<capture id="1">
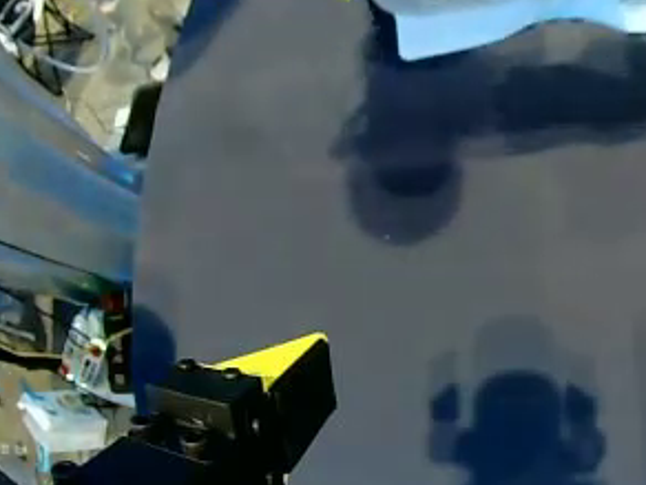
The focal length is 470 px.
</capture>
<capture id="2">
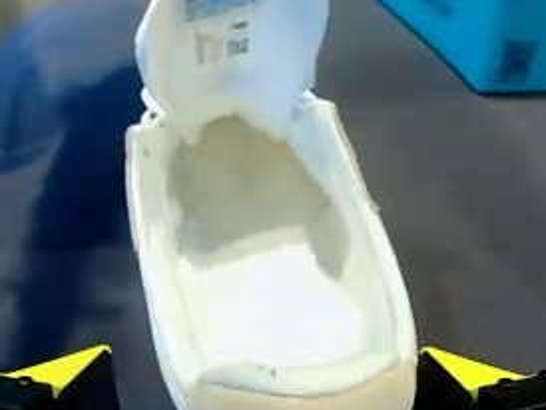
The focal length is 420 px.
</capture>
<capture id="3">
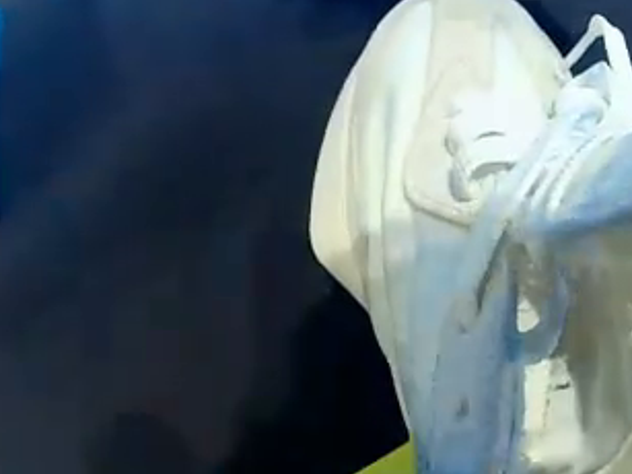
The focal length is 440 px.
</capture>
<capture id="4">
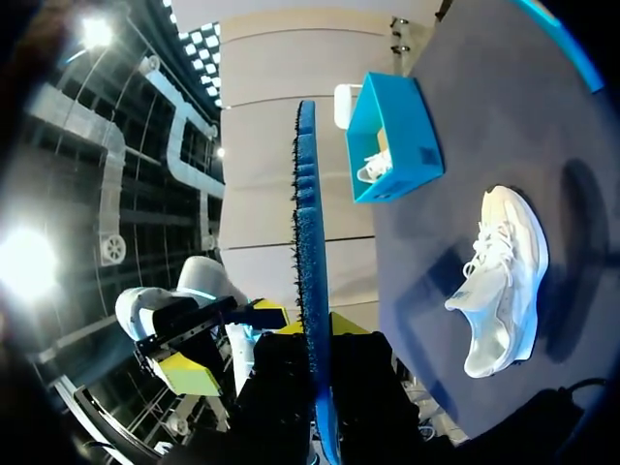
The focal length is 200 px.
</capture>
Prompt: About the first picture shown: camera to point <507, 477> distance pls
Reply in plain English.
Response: I'd estimate 12.7 inches.

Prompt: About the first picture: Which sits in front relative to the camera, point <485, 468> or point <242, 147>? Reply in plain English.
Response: It looks like point <485, 468> is nearer.

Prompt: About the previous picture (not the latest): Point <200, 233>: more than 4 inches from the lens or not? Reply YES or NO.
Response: YES

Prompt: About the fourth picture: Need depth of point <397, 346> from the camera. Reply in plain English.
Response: It's about 29.0 inches away.

